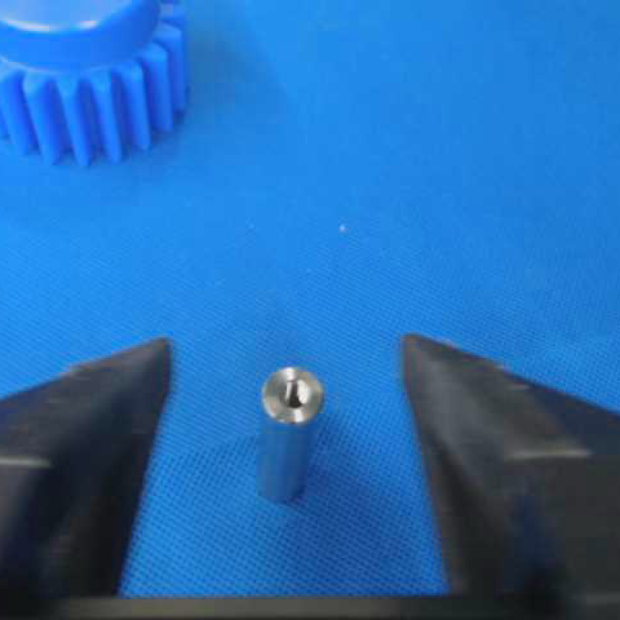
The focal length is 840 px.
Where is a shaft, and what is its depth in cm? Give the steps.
Pixel: (288, 435)
Edges: (262, 434), (316, 436)
Span in the image = √((316 − 262)² + (436 − 434)²) = 54 px
Physical span ≈ 1.1 cm
Distance from the camera = focal length × physical span / span in the image = 840 × 1.1 / 54 = 17.1 cm
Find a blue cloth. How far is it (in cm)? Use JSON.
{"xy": [504, 181], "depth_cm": 25.8}
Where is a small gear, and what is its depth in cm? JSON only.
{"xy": [79, 76], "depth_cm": 22.6}
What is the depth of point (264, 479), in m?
0.19
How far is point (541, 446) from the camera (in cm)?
9.6
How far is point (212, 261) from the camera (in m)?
0.24
